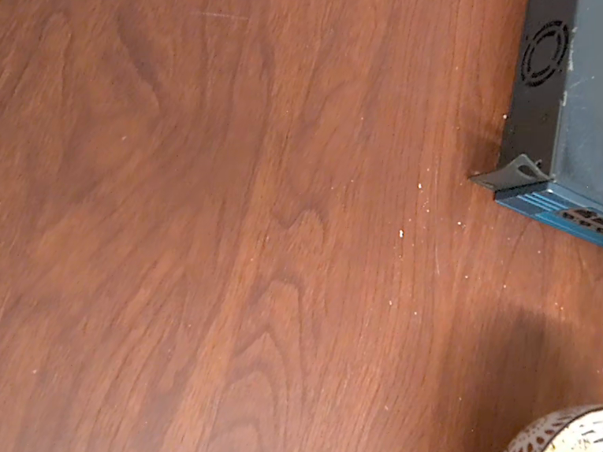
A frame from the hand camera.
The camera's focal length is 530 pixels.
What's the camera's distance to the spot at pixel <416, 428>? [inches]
roughly 10.2 inches

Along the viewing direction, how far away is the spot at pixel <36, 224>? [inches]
roughly 8.6 inches

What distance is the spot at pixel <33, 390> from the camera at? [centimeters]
roughly 21.4 centimeters

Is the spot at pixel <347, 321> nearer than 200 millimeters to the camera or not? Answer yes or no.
no

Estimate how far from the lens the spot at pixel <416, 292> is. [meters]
roughly 0.264 meters

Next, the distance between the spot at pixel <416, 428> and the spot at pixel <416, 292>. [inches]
roughly 2.4 inches

